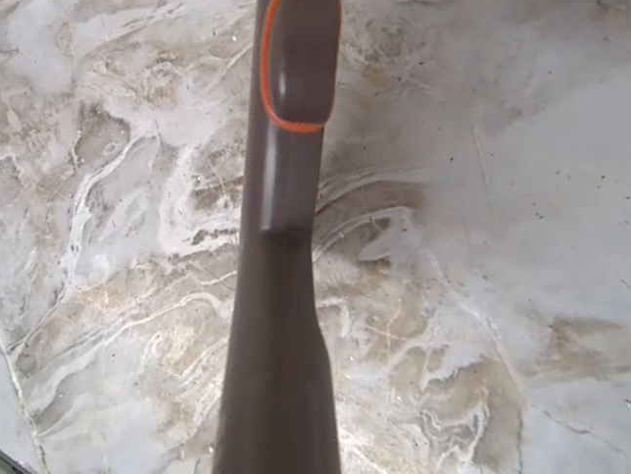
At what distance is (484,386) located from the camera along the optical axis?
289mm

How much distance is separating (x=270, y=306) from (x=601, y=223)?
0.19 metres

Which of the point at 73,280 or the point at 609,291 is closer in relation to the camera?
the point at 609,291

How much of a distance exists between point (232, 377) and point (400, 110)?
195mm

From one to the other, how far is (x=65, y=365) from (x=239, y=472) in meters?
0.28

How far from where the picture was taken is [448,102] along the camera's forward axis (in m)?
0.28

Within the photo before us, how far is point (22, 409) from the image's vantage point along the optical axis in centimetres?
36.2

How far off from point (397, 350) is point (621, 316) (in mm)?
90

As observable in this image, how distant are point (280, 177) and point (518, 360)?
0.570 ft

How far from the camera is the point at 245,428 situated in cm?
10.4

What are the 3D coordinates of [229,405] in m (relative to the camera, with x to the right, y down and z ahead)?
(-0.015, 0.026, 0.112)

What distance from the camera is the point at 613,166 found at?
26.9 centimetres

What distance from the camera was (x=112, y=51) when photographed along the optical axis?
0.33 meters

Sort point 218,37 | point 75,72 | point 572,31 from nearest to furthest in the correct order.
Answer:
point 572,31
point 218,37
point 75,72

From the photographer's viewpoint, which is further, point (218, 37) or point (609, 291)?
point (218, 37)

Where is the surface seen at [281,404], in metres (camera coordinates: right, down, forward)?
(-0.006, 0.025, 0.108)

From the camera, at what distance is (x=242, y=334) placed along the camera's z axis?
127 mm

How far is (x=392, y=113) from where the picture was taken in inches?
11.48

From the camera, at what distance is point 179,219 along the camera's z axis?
0.33 m

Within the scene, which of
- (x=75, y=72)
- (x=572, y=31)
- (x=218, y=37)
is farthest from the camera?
(x=75, y=72)

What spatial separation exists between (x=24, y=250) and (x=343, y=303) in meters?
0.18

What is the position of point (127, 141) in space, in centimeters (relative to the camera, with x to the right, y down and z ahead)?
(-9.7, -4.6, 33.1)

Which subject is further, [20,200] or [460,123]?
[20,200]
